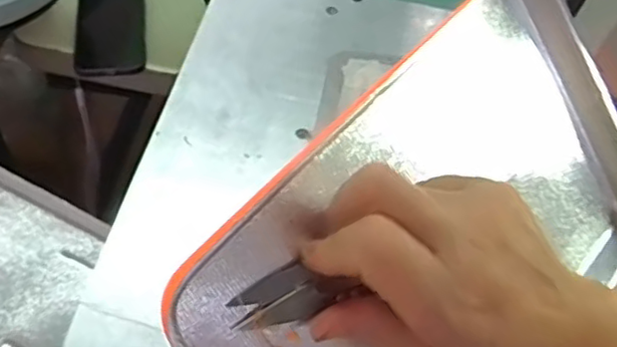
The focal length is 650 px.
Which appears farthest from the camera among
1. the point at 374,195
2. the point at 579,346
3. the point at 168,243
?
the point at 168,243

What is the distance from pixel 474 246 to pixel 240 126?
0.269m

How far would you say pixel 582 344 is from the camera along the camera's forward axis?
27.6cm

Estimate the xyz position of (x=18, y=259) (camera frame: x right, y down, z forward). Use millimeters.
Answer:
(-283, 83, 617)

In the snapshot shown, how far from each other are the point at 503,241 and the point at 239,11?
355mm

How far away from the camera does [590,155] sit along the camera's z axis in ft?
1.261

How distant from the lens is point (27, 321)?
1.963 ft

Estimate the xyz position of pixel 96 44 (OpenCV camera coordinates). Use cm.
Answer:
(-24.9, -15.2, 74.4)

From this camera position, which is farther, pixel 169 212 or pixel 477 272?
pixel 169 212

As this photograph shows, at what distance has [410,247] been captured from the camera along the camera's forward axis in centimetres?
24.1

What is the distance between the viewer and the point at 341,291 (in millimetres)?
271

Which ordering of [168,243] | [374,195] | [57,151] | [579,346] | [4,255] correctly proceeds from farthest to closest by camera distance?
[57,151]
[4,255]
[168,243]
[579,346]
[374,195]

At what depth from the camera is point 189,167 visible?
0.458 m

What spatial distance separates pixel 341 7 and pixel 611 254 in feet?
1.015

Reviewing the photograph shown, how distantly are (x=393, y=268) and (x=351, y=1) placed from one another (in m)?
0.395

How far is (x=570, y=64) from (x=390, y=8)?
0.246m

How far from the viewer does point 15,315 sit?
0.596m

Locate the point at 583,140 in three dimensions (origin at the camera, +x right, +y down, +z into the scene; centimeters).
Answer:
(15.7, -1.9, 38.2)

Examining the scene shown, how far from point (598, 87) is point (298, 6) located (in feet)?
0.926

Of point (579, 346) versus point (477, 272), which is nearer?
point (477, 272)

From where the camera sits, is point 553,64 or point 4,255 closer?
point 553,64

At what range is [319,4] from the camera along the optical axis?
1.884ft

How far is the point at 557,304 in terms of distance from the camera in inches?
10.83
